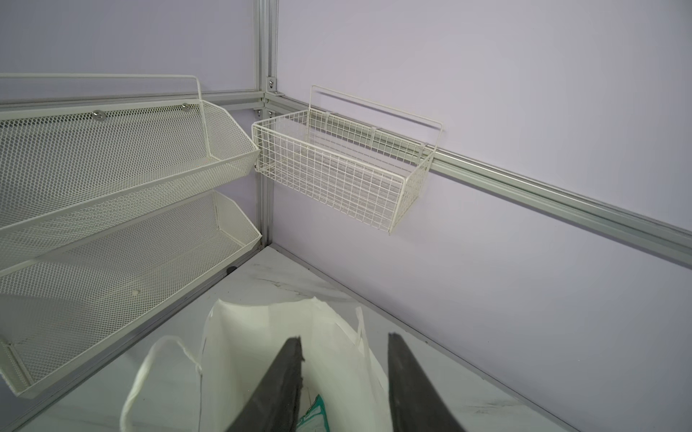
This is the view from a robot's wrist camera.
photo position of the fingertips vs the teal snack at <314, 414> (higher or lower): higher
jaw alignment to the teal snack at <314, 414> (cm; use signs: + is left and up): [4.1, -36.0]
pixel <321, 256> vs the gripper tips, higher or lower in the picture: higher
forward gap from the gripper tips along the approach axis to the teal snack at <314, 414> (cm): 14.5
